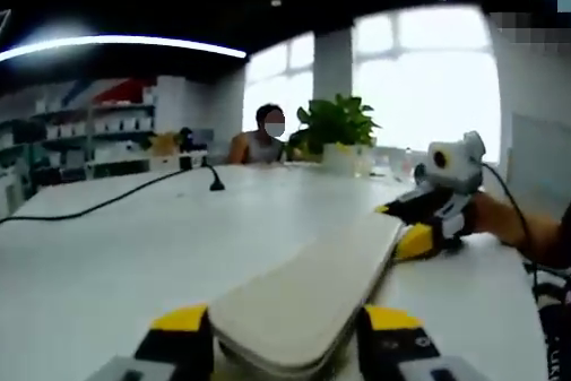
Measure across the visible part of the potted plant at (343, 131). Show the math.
Real size ~ 35.2 cm
Opposite edges: (300, 123), (374, 137)
Size in pixels = sqrt((374 - 300)**2 + (137 - 123)**2) = 75 px
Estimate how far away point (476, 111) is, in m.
1.60
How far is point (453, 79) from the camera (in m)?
1.69
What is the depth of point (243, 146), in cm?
168.1
